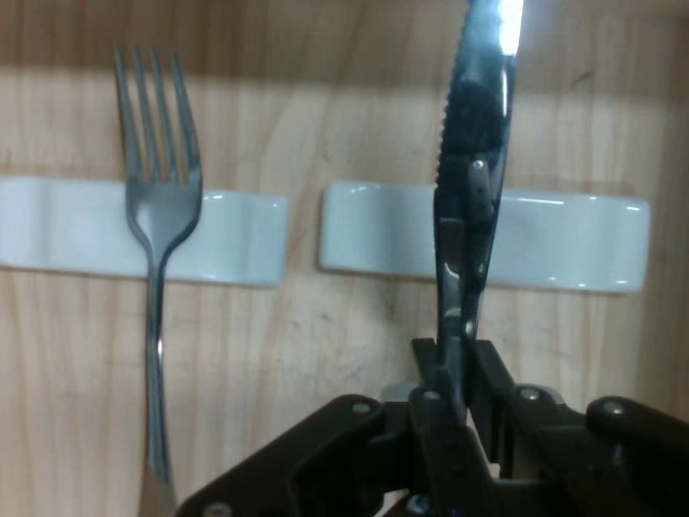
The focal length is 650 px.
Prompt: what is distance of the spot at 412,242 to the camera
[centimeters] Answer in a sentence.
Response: Seen from the camera, the spot at 412,242 lies at a depth of 24.3 centimeters.

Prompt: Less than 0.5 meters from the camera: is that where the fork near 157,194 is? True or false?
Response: true

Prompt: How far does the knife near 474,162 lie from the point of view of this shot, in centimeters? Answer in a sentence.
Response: The knife near 474,162 sits 16.6 centimeters from the camera.

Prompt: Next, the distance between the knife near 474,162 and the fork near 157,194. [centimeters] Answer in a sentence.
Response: The distance separating the knife near 474,162 and the fork near 157,194 is roughly 12.7 centimeters.

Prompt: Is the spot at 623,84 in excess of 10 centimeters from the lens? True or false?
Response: true

